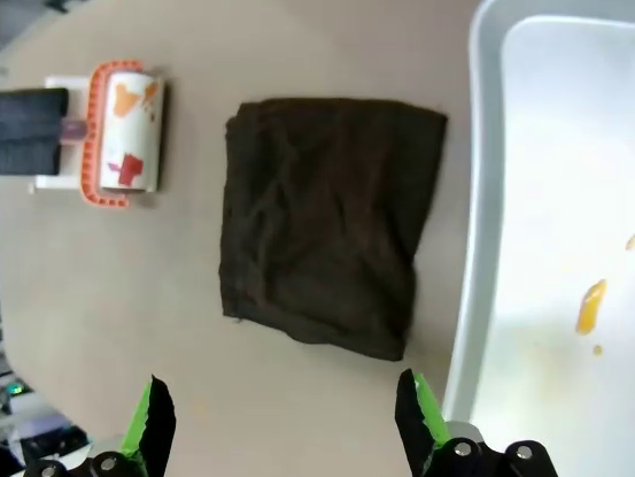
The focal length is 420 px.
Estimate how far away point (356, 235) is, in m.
0.26
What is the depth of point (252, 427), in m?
0.34
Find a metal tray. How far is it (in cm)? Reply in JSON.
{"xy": [551, 41], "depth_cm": 18.4}
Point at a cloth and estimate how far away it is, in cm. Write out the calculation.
Position in the image: (330, 185)
Opposite edges: (297, 339), (341, 98)
Size in pixels = √((341 - 297)² + (339 - 98)²) = 245 px
True size ≈ 16.9 cm
Distance from the camera = focal length · true size / size in pixels = 420 · 16.9 / 245 = 29.0 cm
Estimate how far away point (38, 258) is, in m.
0.55
